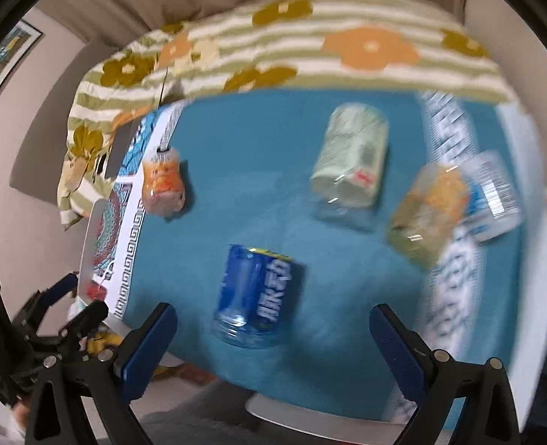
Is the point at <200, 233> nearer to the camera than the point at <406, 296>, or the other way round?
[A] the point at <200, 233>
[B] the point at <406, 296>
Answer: B
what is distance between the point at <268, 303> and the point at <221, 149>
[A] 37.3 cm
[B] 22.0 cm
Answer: B
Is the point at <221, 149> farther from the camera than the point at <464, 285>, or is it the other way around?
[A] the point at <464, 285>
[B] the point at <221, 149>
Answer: B
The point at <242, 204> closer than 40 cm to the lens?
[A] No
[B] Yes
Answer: B
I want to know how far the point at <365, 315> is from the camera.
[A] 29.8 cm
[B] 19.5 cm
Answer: B
